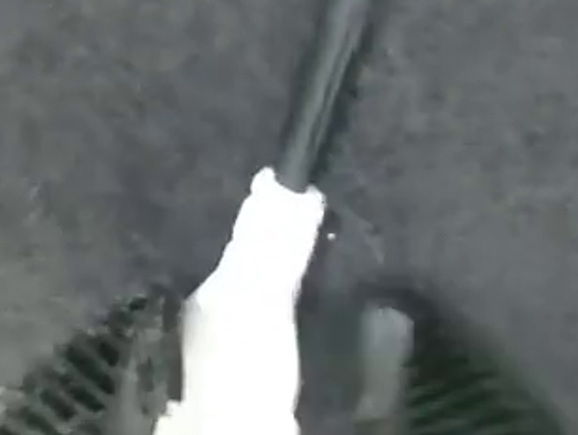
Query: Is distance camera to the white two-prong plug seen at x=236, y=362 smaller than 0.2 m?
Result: yep
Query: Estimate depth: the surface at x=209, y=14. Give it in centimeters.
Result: Estimated at 10 cm.
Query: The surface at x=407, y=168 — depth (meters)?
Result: Close to 0.11 m.
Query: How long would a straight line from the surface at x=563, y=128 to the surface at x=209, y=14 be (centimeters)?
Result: Around 4 cm.
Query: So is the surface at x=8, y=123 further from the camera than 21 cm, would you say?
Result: nope
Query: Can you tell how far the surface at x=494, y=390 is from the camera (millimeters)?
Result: It's about 104 mm away.
